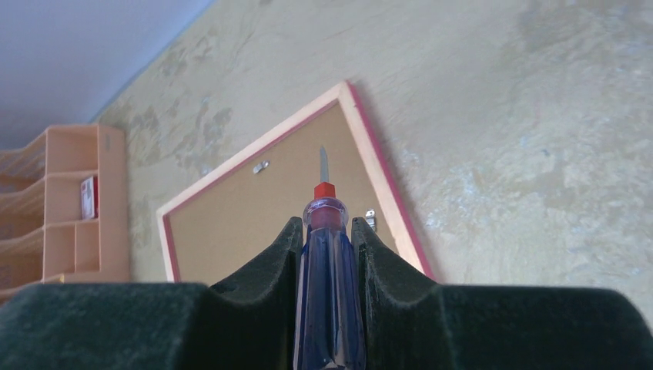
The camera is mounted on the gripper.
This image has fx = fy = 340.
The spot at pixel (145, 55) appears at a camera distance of 22.6 inches.
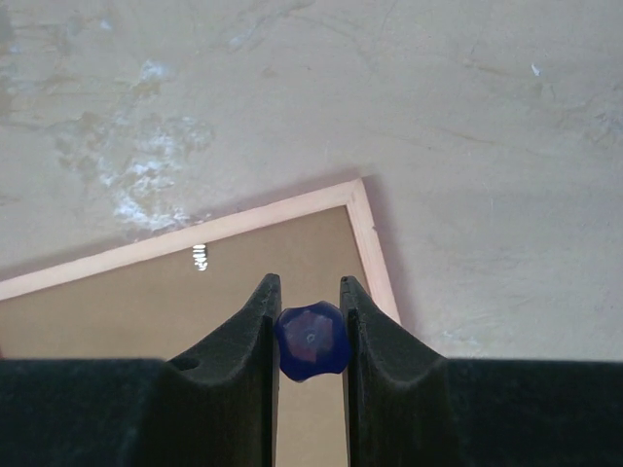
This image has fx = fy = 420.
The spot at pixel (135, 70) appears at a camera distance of 12.0 inches.
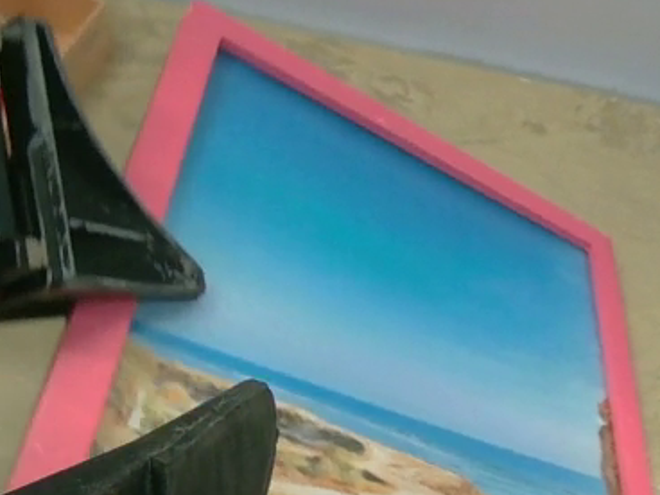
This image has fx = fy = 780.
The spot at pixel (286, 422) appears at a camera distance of 14.3 inches.
